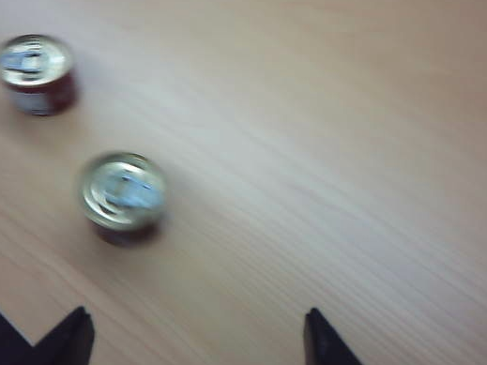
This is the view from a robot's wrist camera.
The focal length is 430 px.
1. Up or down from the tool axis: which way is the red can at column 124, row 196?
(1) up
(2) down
2
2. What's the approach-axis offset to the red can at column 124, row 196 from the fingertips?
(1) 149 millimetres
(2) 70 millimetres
1
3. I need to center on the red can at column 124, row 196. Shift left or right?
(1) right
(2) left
2
